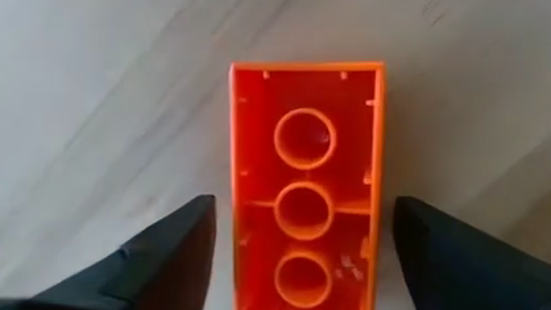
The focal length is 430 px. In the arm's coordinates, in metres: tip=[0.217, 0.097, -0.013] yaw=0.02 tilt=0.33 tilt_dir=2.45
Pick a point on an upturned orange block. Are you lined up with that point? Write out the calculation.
Upturned orange block: pixel (306, 202)
Where the gripper would land: (313, 218)
Error right in the picture ≈ 0.000 m
Error up in the picture ≈ 0.008 m
Picture right, in the arm's axes = (cos(yaw), sin(yaw)) = (cos(0.02), sin(0.02)) = (1.000, 0.020)
Picture up, in the arm's axes = (-sin(yaw), cos(yaw)) = (-0.020, 1.000)
Move = error right × picture right + error up × picture up = 0.000 × (1.000, 0.020) + 0.008 × (-0.020, 1.000) = (0.000, 0.008) m
Target = tip + move = (0.217, 0.097) + (0.000, 0.008) = (0.217, 0.105) m
Length of the move = √(0.000² + 0.008²) = 0.008 m
Lined up (within 0.02 m)? 0.008 < 0.02, so yes
